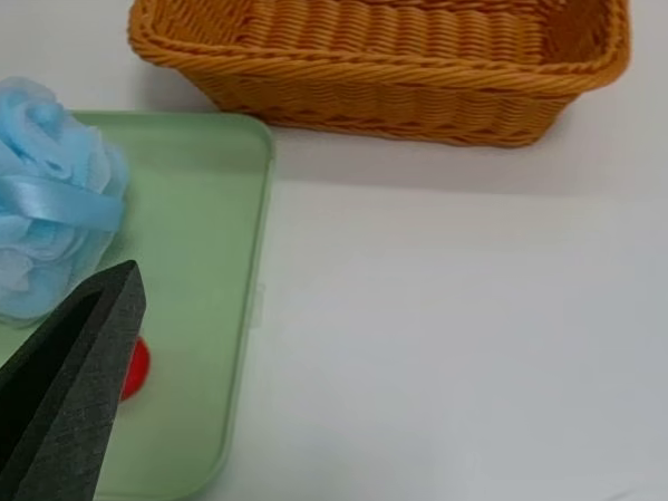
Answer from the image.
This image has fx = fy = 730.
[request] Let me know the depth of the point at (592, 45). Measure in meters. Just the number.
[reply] 0.438
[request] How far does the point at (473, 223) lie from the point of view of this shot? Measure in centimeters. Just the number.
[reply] 45.1
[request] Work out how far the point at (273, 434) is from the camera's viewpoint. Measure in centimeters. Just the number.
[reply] 37.7
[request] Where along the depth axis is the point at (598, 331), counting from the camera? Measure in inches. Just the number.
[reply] 15.8
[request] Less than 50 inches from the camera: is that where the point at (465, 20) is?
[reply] Yep.
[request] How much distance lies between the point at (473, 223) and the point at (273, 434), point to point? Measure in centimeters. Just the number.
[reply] 18.0
